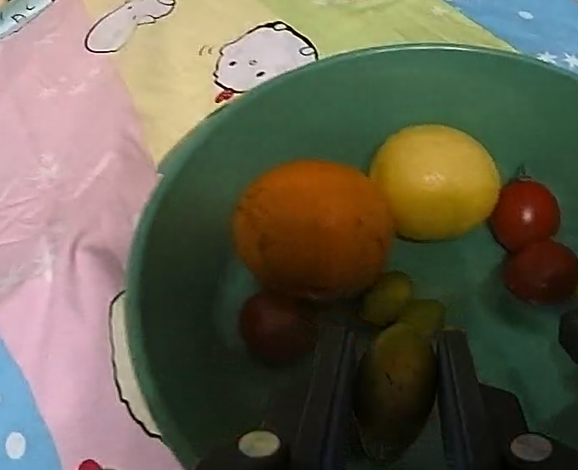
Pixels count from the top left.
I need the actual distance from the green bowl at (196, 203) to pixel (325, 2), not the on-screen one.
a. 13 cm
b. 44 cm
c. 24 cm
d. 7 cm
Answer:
c. 24 cm
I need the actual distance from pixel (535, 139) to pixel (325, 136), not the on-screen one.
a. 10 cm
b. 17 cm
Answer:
a. 10 cm
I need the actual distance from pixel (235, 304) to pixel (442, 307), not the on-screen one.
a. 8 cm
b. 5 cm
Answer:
a. 8 cm
